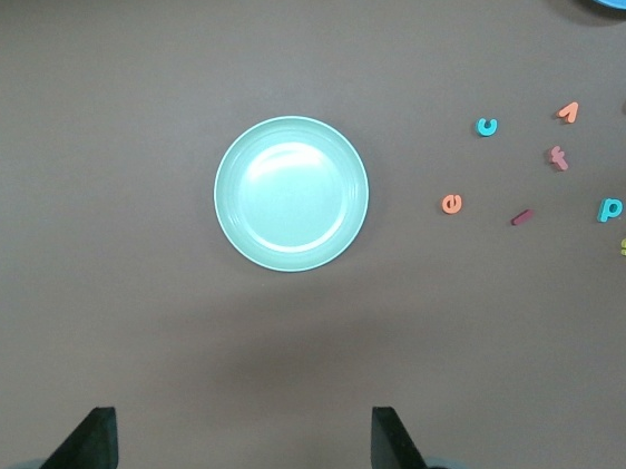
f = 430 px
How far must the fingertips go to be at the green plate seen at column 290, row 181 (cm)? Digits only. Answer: 43.4
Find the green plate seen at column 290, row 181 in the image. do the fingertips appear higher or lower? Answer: lower
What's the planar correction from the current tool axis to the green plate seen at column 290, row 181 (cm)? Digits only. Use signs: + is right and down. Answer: 3.2, -12.1
